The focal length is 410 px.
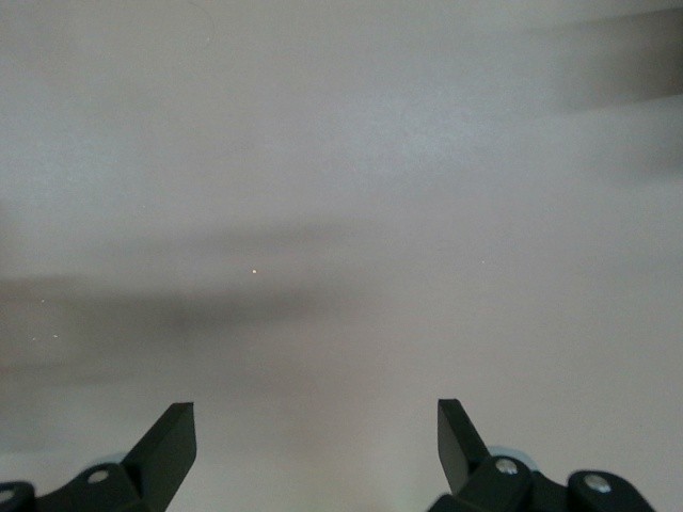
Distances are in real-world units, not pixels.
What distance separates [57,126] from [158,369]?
1.179 ft

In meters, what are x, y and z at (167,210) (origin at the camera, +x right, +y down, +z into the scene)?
(-0.239, -0.064, 0.555)

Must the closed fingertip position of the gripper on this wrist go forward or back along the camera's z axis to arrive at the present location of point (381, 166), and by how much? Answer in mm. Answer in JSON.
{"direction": "forward", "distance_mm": 369}

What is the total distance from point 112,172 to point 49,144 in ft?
0.295

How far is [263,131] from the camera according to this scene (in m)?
0.530

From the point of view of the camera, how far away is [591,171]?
524 millimetres

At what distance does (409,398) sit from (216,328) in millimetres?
295

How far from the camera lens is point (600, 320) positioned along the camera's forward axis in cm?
56.2

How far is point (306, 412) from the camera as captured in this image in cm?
60.7

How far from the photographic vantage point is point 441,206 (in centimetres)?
54.0

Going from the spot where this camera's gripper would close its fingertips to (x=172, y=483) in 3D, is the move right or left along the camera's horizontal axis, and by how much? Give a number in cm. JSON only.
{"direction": "left", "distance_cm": 4.3}

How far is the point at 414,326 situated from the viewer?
574mm

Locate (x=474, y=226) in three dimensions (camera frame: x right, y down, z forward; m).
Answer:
(0.171, -0.041, 0.544)

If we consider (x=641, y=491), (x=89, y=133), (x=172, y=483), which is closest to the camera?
(x=172, y=483)

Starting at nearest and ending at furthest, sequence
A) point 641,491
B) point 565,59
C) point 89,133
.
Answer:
point 565,59
point 89,133
point 641,491

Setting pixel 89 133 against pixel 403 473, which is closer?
pixel 89 133

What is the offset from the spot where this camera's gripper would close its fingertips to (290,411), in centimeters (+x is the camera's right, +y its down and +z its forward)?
(-6.8, 16.7, 44.4)

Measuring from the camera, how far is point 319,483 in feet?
2.068

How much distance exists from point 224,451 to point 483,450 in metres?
0.608

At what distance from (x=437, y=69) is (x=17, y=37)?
52.9cm

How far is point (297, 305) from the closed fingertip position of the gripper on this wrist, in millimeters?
415

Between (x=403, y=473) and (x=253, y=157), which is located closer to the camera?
(x=253, y=157)

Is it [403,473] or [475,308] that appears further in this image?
[403,473]

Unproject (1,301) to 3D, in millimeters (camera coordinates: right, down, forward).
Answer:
(-495, 63, 591)

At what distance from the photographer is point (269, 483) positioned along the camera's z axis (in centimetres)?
63.4

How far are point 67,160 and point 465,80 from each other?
0.529 meters

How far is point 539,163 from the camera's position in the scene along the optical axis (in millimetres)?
524
